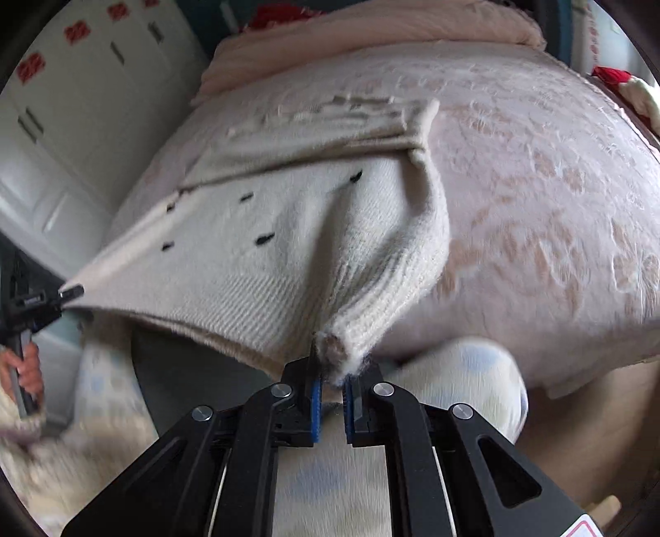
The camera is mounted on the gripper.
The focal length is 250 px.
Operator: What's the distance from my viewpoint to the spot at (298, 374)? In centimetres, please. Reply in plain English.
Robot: 9.2 cm from the camera.
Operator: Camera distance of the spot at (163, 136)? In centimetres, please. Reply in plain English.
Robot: It's about 124.6 cm away.
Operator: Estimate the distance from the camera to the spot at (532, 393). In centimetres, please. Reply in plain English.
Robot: Depth: 18.7 cm.
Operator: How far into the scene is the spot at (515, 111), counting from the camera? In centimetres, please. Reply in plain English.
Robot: Somewhere near 34.7 cm.
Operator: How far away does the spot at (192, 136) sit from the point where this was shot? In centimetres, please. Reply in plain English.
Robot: 72.1 cm or so.
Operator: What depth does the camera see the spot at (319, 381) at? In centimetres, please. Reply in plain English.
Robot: 9.0 cm or so.
